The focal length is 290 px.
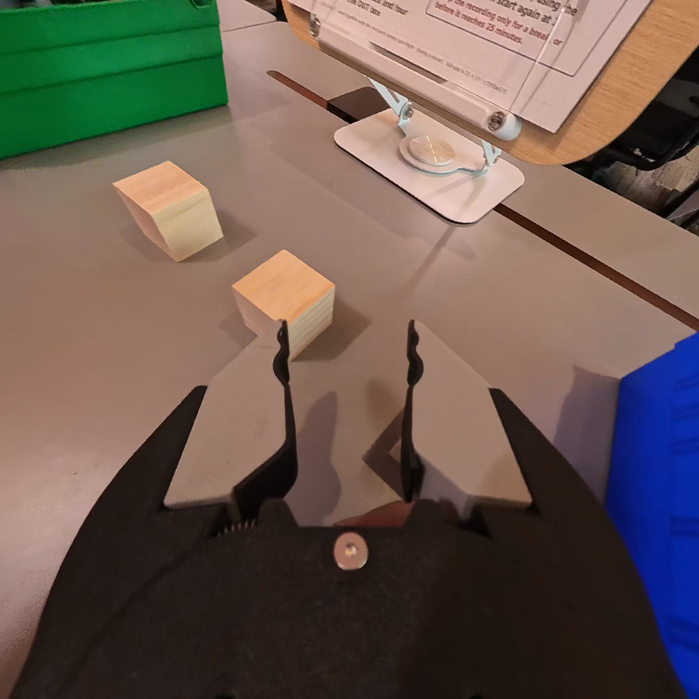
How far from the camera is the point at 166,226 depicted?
23.7 centimetres

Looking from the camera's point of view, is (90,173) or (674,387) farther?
(90,173)

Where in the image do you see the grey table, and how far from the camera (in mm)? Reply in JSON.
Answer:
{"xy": [113, 378], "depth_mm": 211}

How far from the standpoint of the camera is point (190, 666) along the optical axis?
0.038 m

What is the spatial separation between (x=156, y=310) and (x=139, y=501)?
0.223 meters

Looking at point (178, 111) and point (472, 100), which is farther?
point (178, 111)

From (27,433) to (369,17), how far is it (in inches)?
16.17

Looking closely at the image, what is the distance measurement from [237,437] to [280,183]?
0.340 metres

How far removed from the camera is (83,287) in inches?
9.57

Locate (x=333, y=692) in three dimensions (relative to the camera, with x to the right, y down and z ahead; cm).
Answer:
(-0.2, 4.3, 3.6)

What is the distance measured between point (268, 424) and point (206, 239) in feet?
0.843

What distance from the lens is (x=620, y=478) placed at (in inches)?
8.08

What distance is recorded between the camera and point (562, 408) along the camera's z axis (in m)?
0.239

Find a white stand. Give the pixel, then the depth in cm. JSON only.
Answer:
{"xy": [435, 158], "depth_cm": 37.4}

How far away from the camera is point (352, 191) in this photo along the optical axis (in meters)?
0.344

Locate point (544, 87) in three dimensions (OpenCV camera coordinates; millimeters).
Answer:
(139, -187, 209)

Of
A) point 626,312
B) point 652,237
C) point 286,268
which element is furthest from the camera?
point 652,237

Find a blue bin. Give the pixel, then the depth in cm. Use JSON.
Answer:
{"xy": [658, 492], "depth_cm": 17.4}

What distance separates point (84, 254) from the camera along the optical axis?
0.259 meters

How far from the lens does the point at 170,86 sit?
0.345 metres
